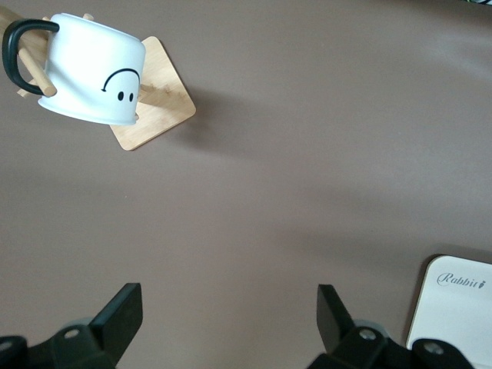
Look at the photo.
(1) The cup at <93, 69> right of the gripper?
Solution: no
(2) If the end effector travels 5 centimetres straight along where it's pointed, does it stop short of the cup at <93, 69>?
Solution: yes
